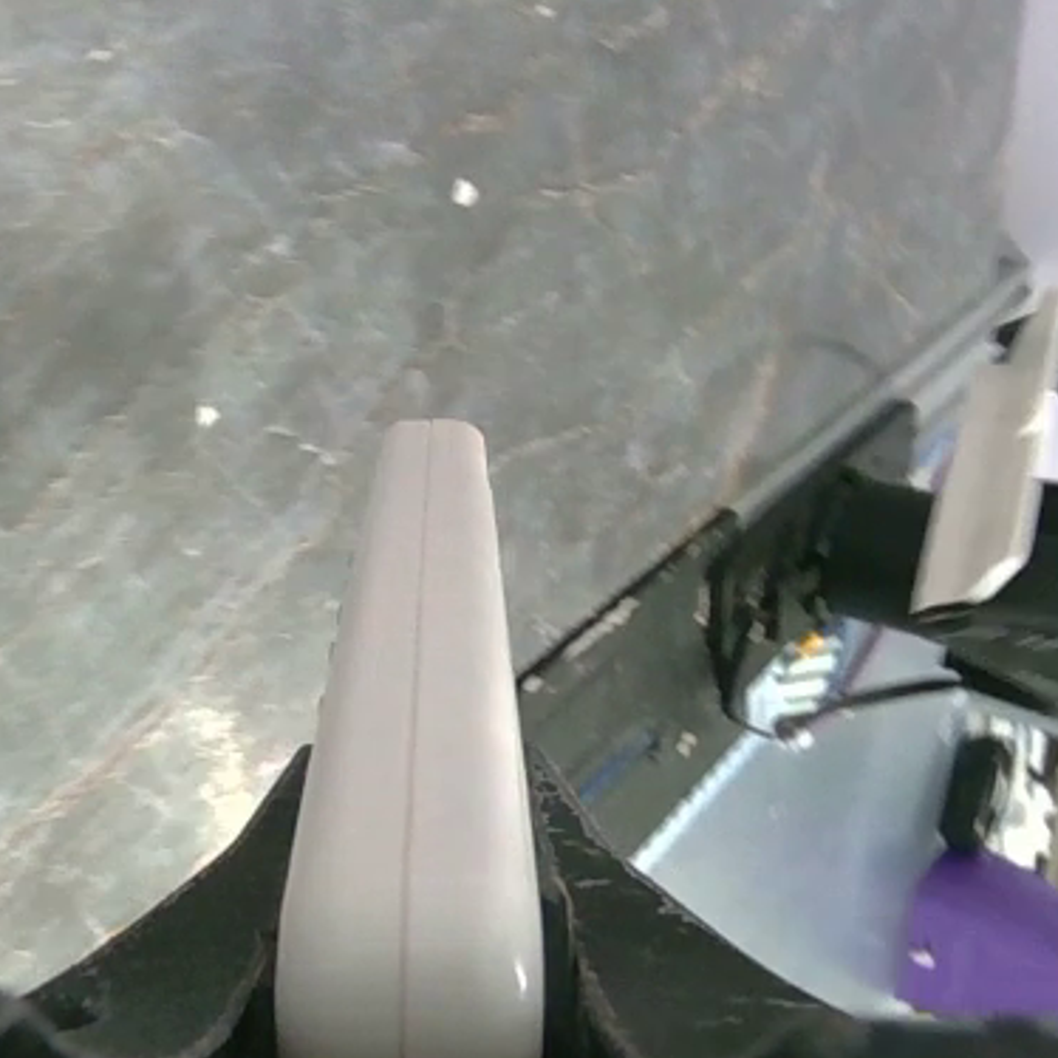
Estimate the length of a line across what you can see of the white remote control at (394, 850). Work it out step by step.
Actual size ≈ 1.7 cm
Endpoints: (292, 850), (533, 850)
Size in the image = 533 - 292 = 241 px
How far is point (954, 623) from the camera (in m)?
0.202
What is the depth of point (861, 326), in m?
0.546
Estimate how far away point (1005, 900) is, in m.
0.838
